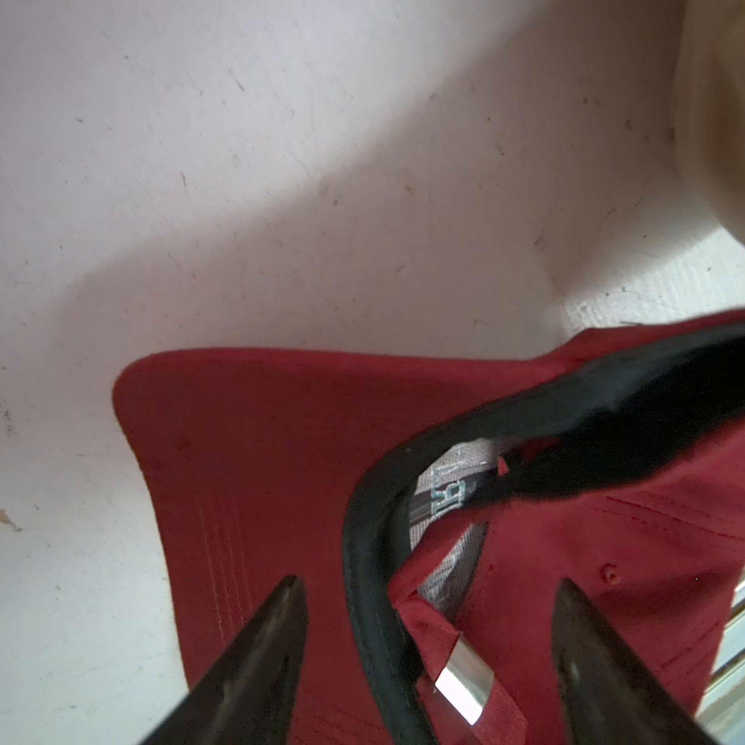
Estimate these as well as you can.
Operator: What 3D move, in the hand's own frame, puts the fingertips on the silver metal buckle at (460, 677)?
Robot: 1.4 centimeters to the right, 8.6 centimeters down and 3.1 centimeters forward
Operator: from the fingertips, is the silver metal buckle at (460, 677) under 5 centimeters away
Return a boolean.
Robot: false
